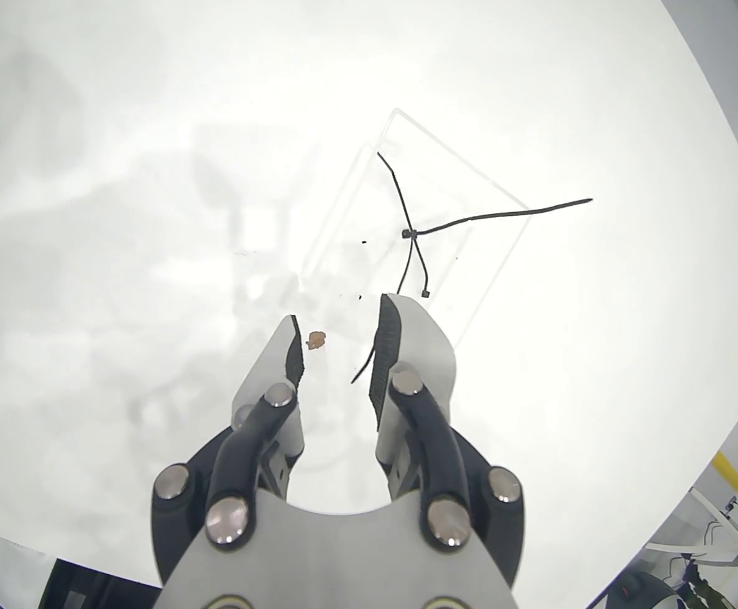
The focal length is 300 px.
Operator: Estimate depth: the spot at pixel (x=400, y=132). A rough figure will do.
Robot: 184 millimetres.
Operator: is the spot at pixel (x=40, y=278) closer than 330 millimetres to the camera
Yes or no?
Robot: Yes.
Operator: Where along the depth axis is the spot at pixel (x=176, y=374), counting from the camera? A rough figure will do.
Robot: 177 millimetres.
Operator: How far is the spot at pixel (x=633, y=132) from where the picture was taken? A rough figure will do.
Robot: 232 millimetres.
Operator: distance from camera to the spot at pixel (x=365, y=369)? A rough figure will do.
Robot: 211 millimetres.
